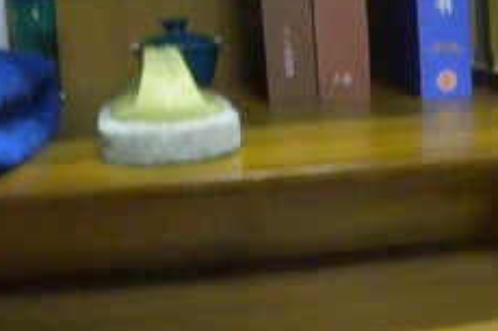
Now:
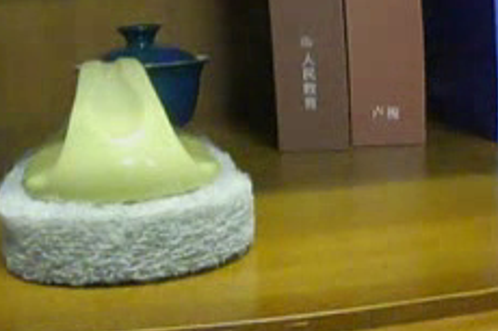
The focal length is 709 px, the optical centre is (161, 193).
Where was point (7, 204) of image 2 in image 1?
[105, 125]
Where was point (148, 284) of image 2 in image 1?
[184, 165]
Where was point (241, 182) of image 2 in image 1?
[233, 113]
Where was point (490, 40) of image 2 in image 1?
[414, 28]
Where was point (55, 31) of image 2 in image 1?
[111, 18]
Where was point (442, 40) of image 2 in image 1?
[389, 26]
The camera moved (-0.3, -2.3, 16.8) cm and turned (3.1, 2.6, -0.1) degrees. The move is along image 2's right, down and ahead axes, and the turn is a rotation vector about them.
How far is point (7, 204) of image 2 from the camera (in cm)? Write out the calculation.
Same point in image 1: (105, 125)
Lens distortion: too large to triangulate
Depth ~ 18.6 cm
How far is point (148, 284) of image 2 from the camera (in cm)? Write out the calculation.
Same point in image 1: (184, 165)
Lens distortion: too large to triangulate
Depth ~ 17.4 cm
